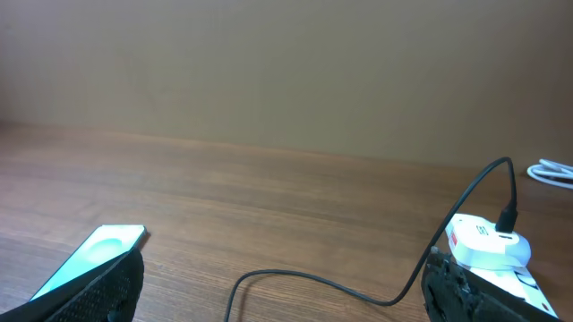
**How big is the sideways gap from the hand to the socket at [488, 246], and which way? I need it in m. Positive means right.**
0.210

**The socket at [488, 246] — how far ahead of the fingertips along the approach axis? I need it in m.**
0.163

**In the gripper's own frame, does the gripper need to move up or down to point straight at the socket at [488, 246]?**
down

